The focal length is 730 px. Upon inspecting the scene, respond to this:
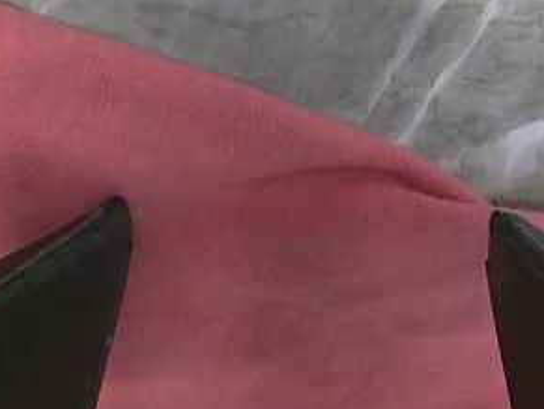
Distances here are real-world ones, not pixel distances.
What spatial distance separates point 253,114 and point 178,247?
0.108ft

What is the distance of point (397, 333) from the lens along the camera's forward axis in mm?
175

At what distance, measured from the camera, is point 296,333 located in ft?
0.562

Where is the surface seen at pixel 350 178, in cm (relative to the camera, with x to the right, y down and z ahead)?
(1.7, -0.6, 15.8)

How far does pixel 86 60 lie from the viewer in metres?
0.141

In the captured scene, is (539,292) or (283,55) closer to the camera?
(539,292)

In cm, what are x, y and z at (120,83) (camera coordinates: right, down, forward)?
(-2.9, -2.4, 14.3)

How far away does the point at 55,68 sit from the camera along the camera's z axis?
0.460 feet

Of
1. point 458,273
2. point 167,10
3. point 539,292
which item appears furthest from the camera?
point 458,273

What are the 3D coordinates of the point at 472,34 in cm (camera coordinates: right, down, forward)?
(4.5, -3.8, 15.9)

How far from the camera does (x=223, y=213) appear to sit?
0.158 meters

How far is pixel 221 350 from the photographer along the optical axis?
0.559 feet

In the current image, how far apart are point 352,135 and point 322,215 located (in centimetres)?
1.9

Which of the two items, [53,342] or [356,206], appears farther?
[356,206]

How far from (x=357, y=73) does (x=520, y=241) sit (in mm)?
55

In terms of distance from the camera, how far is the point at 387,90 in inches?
6.36

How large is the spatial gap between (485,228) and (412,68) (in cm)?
4.0

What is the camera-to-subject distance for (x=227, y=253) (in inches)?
6.35

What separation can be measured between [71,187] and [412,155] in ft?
0.236

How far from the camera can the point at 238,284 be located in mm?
164

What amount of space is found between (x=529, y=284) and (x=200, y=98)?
2.83 inches

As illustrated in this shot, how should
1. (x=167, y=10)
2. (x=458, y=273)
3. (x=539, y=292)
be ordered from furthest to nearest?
(x=458, y=273) > (x=167, y=10) > (x=539, y=292)
